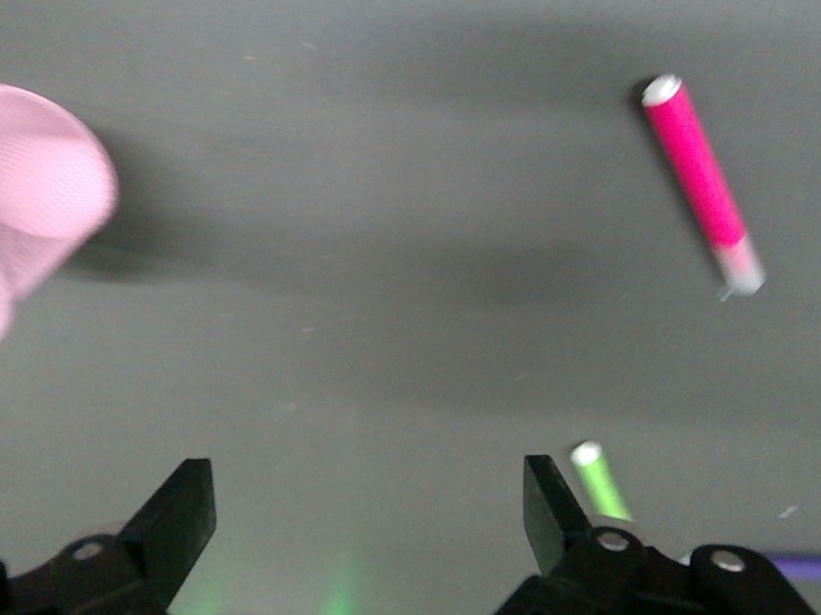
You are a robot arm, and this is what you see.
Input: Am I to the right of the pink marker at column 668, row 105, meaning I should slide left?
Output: no
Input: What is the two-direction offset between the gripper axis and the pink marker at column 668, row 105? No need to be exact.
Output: right: 13cm, then up: 14cm
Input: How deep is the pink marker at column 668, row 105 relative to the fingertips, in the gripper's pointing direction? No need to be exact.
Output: around 9cm
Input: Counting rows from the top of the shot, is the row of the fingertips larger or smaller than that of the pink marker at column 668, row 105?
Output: larger
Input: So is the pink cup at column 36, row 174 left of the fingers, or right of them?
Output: left
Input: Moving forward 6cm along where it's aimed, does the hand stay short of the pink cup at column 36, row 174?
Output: yes
